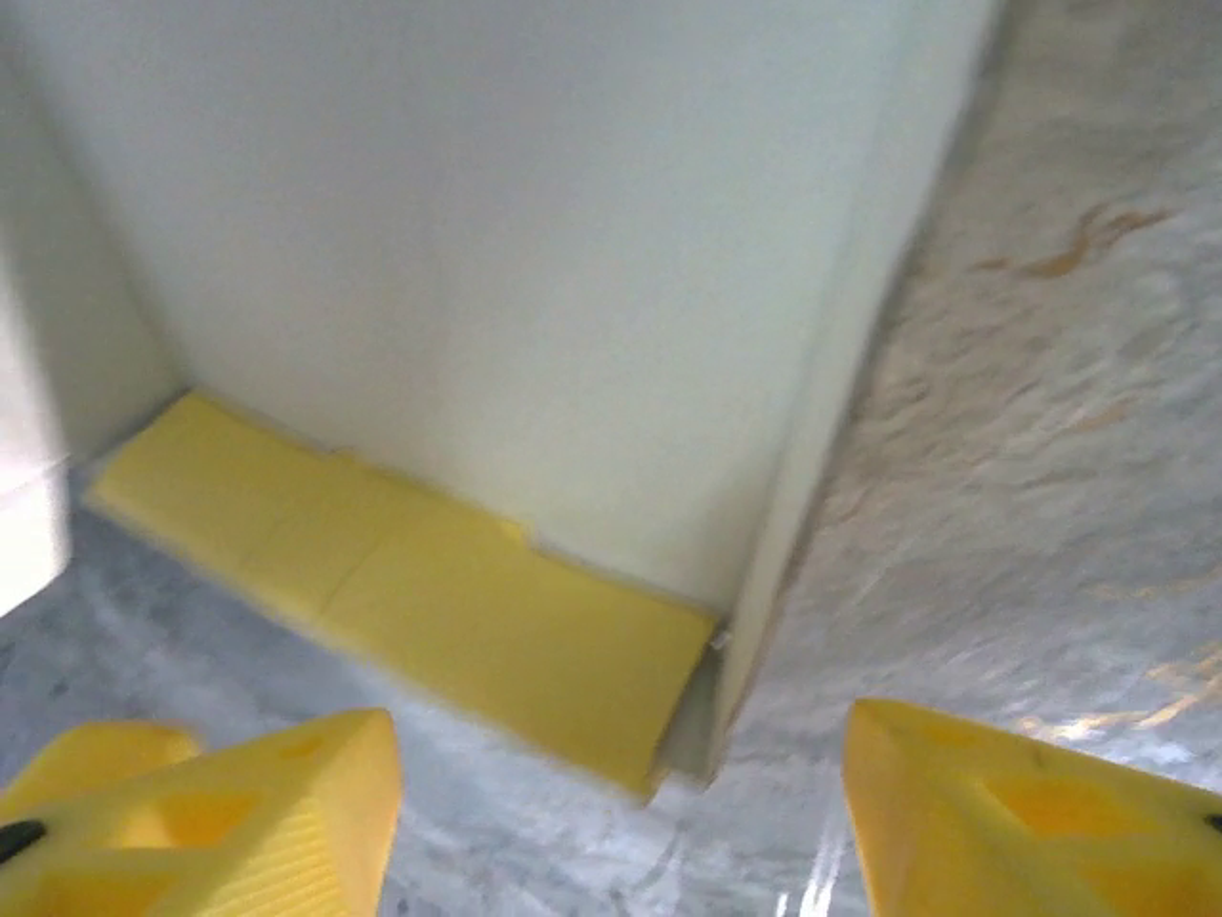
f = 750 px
(1) Could a parallel gripper set to 9 centimetres close around the yellow strip @ (363,558)? (yes/no)
Solution: Yes.
